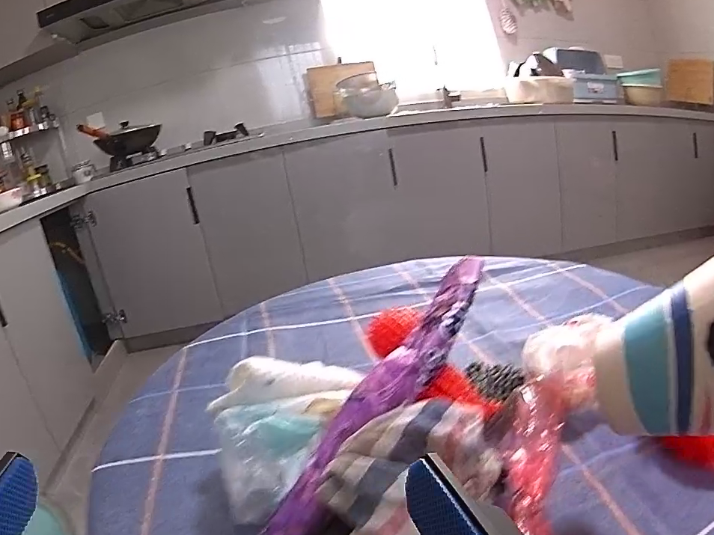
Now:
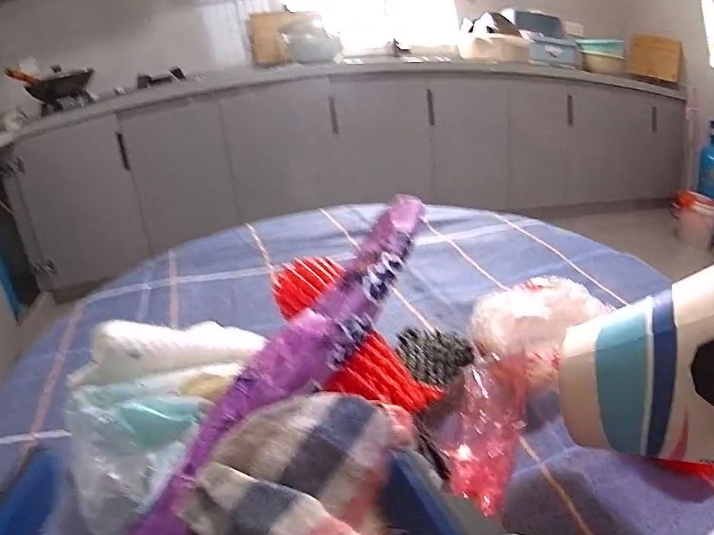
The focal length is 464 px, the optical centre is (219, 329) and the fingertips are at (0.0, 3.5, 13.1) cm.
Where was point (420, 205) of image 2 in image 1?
[481, 260]
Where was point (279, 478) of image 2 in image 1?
[389, 457]
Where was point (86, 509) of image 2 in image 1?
[233, 502]
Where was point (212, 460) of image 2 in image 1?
[336, 455]
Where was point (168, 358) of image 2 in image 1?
[294, 386]
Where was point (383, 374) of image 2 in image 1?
[455, 394]
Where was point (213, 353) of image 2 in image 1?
[325, 383]
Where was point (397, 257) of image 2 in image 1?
[464, 304]
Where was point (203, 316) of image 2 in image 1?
[302, 357]
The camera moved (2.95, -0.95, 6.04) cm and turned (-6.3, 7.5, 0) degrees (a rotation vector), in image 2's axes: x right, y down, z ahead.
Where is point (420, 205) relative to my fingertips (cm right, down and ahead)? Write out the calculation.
In image 1: (481, 260)
Lens distortion: too large to triangulate
Depth ~ 20.6 cm
Right of the camera ~ 9.8 cm
Down from the camera ~ -6.1 cm
Offset = (right, down, depth) - fingertips = (9.8, -6.1, 20.6) - (0.0, 3.5, 13.1) = (9.8, -9.6, 7.5) cm
Would closing now pinch that exact spot? no
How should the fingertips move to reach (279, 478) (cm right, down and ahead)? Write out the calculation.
In image 1: (389, 457)
Lens distortion: too large to triangulate
Depth ~ 12.0 cm
Right of the camera ~ 1.6 cm
Down from the camera ~ 4.0 cm
Offset = (right, down, depth) - fingertips = (1.6, 4.0, 12.0) - (0.0, 3.5, 13.1) = (1.6, 0.5, -1.1) cm
Would closing now pinch that exact spot? yes
